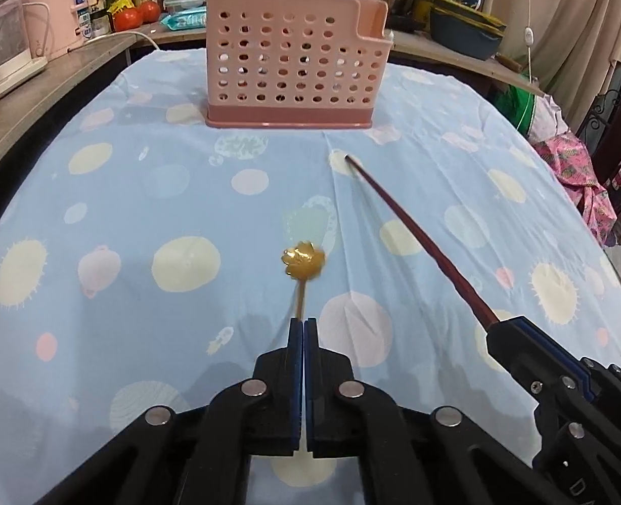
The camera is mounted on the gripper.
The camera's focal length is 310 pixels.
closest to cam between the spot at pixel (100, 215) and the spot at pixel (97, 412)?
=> spot at pixel (97, 412)
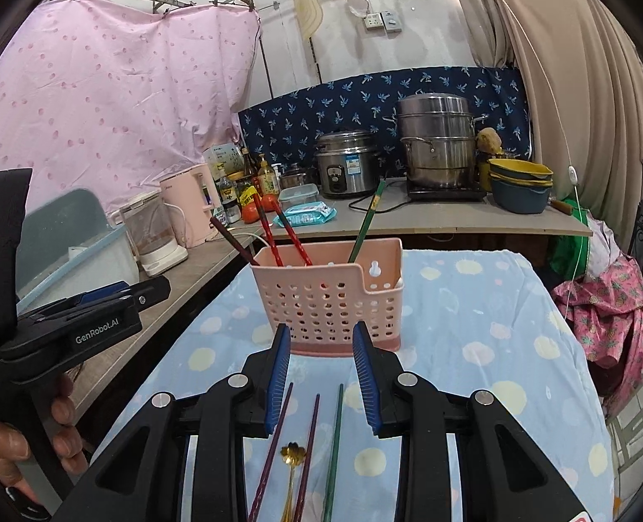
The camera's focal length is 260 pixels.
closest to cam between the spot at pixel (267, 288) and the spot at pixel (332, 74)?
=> spot at pixel (267, 288)
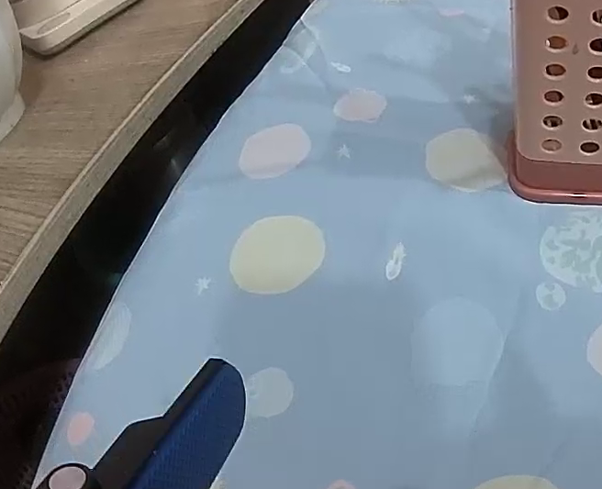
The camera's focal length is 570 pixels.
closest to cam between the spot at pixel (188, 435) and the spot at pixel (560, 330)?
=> spot at pixel (188, 435)
